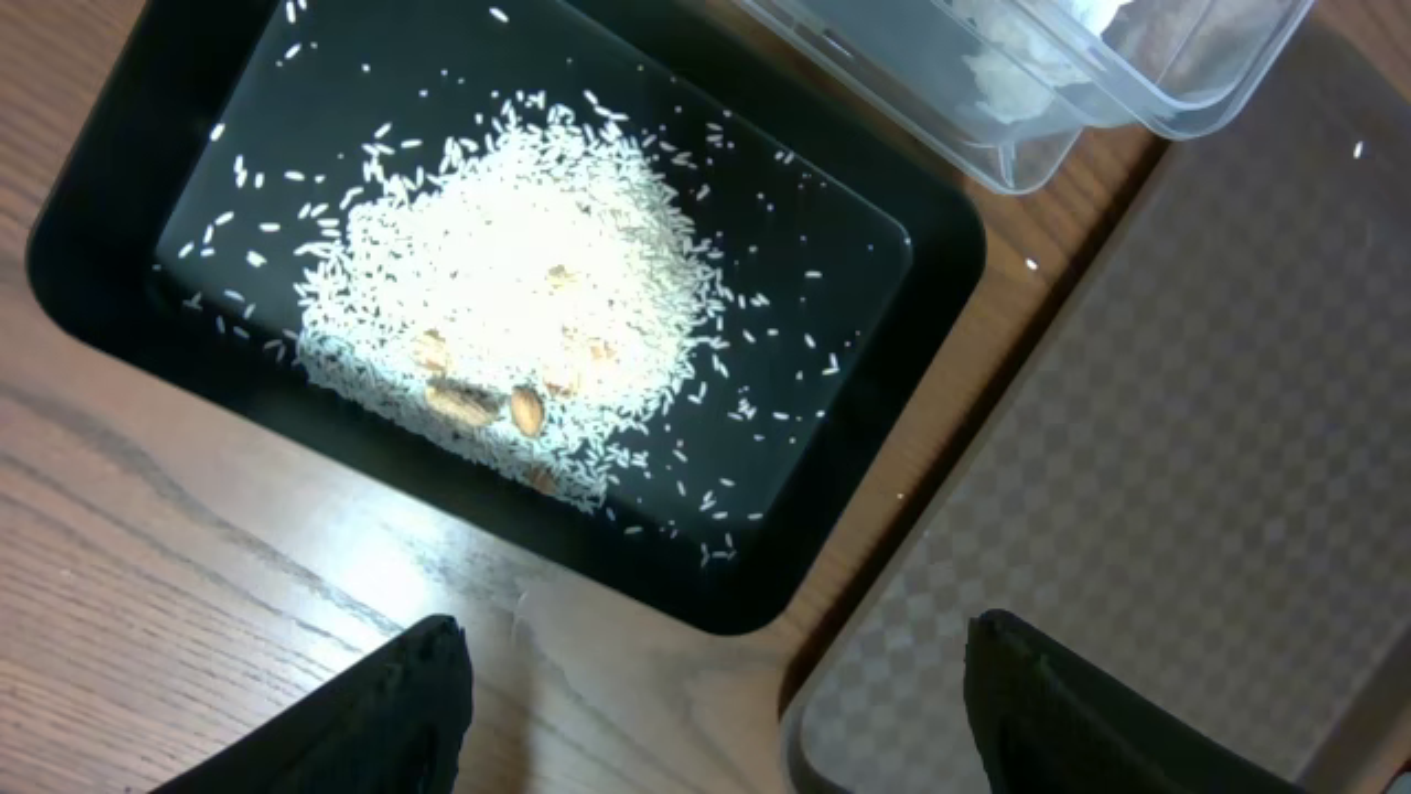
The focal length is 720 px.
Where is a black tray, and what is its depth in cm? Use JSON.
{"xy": [894, 245], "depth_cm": 29.5}
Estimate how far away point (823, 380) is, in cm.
29.9
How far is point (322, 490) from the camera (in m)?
0.276
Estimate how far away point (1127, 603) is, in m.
0.345
